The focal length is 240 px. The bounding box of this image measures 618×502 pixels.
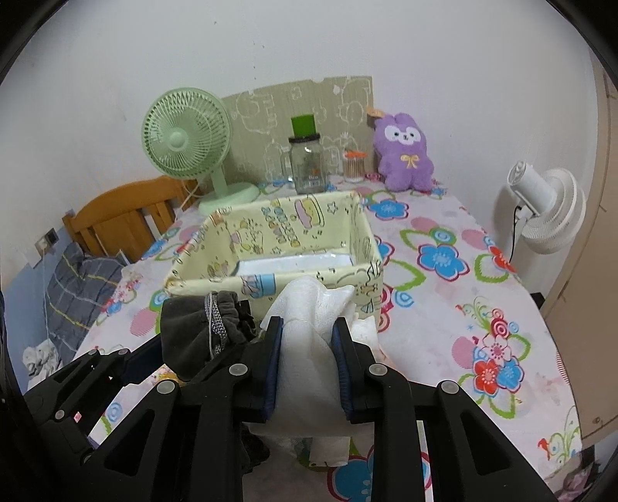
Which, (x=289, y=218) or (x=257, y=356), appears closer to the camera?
(x=257, y=356)

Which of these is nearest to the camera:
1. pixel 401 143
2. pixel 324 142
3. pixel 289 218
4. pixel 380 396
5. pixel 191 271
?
pixel 380 396

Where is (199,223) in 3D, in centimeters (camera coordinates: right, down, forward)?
(-25.7, -9.7, 52.3)

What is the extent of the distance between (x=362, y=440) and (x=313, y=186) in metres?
0.49

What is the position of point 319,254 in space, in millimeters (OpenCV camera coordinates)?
(17, -14, 332)

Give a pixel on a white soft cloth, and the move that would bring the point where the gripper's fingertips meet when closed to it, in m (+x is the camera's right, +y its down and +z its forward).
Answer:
(309, 309), offset (0.000, -0.016, -0.019)

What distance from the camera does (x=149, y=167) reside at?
64.2 cm

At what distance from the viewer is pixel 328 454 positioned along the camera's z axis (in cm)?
13.3

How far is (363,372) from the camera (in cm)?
7.6

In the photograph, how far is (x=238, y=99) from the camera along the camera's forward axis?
519mm

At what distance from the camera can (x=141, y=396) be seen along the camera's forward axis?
19.7 cm

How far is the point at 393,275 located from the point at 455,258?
107 millimetres

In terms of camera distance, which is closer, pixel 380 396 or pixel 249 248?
pixel 380 396

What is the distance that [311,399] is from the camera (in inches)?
3.21

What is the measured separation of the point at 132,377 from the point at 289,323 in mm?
102

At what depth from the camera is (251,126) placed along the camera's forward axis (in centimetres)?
57.3

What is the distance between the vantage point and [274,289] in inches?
7.12

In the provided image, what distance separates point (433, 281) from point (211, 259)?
282 millimetres
